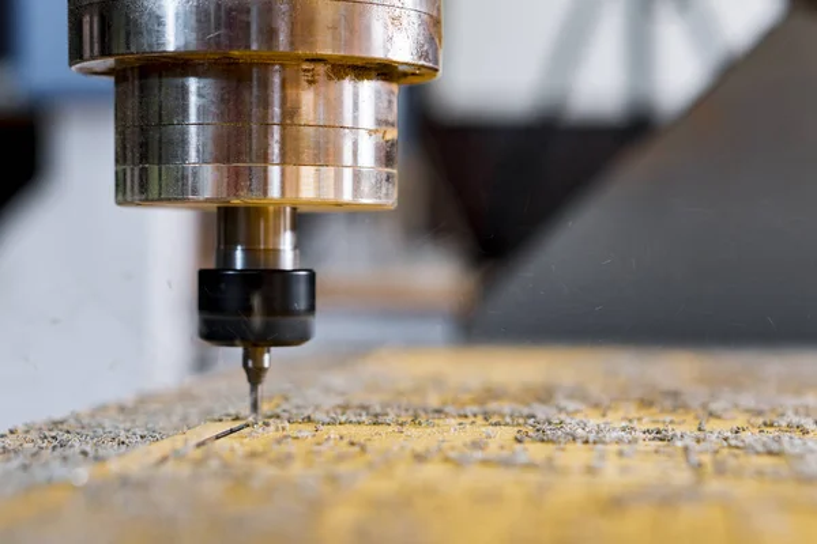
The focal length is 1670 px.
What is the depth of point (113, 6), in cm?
27.7
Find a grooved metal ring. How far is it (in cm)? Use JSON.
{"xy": [258, 187], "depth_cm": 27.3}
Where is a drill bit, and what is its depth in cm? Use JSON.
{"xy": [255, 376], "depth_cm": 29.7}
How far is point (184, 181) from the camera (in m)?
0.28
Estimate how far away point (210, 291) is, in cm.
28.4
